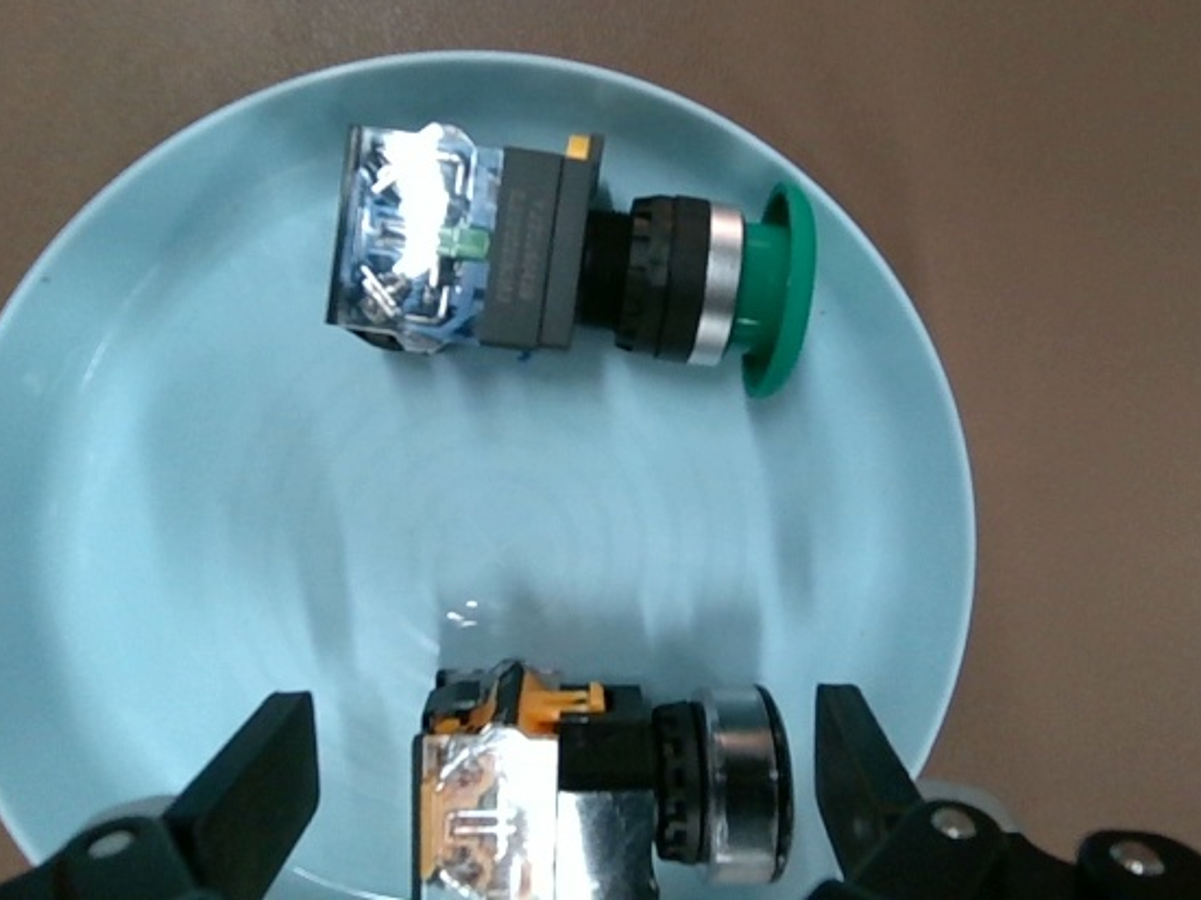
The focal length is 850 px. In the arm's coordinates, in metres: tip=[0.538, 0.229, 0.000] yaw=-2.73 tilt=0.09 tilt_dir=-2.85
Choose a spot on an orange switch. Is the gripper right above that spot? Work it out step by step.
Orange switch: pixel (602, 807)
Going straight down, the gripper lands at: (570, 705)
Error right in the image ≈ 0.005 m
Error up in the image ≈ -0.011 m
Image right, in the arm's axes = (cos(yaw), sin(yaw)) = (cos(-2.73), sin(-2.73)) = (-0.916, -0.400)
Image up, in the arm's axes = (-sin(yaw), cos(yaw)) = (0.400, -0.916)
Move = error right × image right + error up × image up = 0.005 × (-0.916, -0.400) + (-0.011) × (0.400, -0.916) = (-0.009, 0.008) m
Target = tip + move = (0.538, 0.229) + (-0.009, 0.008) = (0.529, 0.237) m
Length of the move = √((-0.009)² + 0.008²) = 0.012 m
Lined up (within 0.02 m)? 0.012 < 0.02, so yes
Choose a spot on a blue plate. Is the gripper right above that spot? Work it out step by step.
Blue plate: pixel (116, 506)
Going straight down, the gripper lands at: (570, 705)
Error right in the image ≈ -0.084 m
Error up in the image ≈ 0.042 m
Image right, in the arm's axes = (cos(yaw), sin(yaw)) = (cos(-2.73), sin(-2.73)) = (-0.916, -0.400)
Image up, in the arm's axes = (-sin(yaw), cos(yaw)) = (0.400, -0.916)
Move = error right × image right + error up × image up = -0.084 × (-0.916, -0.400) + 0.042 × (0.400, -0.916) = (0.094, -0.005) m
Target = tip + move = (0.538, 0.229) + (0.094, -0.005) = (0.632, 0.224) m
Length of the move = √(0.094² + (-0.005)²) = 0.094 m
Lined up (within 0.02 m)? 0.094 ≥ 0.02, so no
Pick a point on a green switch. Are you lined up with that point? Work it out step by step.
Green switch: pixel (552, 262)
Going straight down, the gripper lands at: (570, 705)
Error right in the image ≈ -0.001 m
Error up in the image ≈ 0.085 m
Image right, in the arm's axes = (cos(yaw), sin(yaw)) = (cos(-2.73), sin(-2.73)) = (-0.916, -0.400)
Image up, in the arm's axes = (-sin(yaw), cos(yaw)) = (0.400, -0.916)
Move = error right × image right + error up × image up = -0.001 × (-0.916, -0.400) + 0.085 × (0.400, -0.916) = (0.035, -0.077) m
Target = tip + move = (0.538, 0.229) + (0.035, -0.077) = (0.573, 0.152) m
Length of the move = √(0.035² + (-0.077)²) = 0.085 m
Lined up (within 0.02 m)? 0.085 ≥ 0.02, so no
